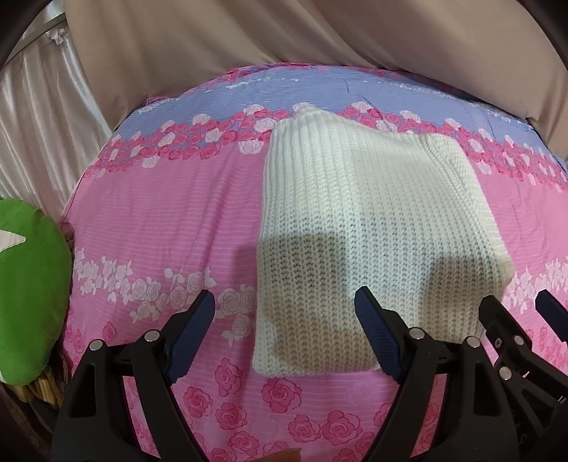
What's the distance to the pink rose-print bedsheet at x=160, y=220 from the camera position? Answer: about 0.256 m
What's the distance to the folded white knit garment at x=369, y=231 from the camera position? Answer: about 0.145 m
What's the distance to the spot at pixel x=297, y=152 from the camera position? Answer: about 0.180 m
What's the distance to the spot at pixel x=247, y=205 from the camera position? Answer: about 0.247 m
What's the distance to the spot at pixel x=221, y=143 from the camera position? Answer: about 0.311 m
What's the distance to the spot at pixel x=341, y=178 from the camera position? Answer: about 0.161 m
